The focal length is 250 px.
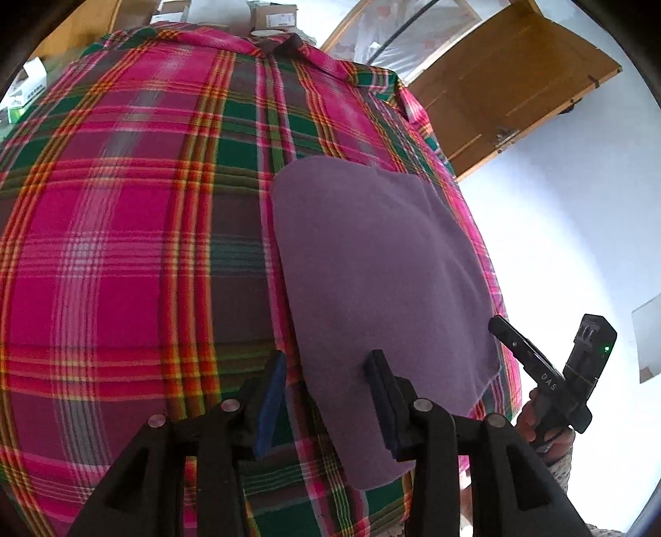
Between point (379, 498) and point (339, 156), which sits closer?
point (379, 498)

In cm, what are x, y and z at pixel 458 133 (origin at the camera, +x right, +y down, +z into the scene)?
(81.0, -96.6, 119.3)

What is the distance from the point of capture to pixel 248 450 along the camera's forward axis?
0.071 metres

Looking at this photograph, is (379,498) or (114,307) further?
(379,498)

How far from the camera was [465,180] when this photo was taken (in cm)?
139.7

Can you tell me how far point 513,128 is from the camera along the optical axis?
34.12 inches

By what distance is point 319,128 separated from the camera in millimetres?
291

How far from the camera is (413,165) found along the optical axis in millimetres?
410

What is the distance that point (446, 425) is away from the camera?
0.240 feet

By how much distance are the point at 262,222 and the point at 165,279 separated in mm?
90

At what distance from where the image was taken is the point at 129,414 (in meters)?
0.097

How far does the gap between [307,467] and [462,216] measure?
20.17 inches

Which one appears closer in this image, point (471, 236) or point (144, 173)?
point (144, 173)

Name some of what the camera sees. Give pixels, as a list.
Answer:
- purple cloth [379, 289]

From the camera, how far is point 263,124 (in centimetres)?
23.7

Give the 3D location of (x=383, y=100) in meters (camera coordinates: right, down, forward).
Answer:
(0.140, -0.469, 0.491)

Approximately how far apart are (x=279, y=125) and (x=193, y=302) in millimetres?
230

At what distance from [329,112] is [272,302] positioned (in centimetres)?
32.7
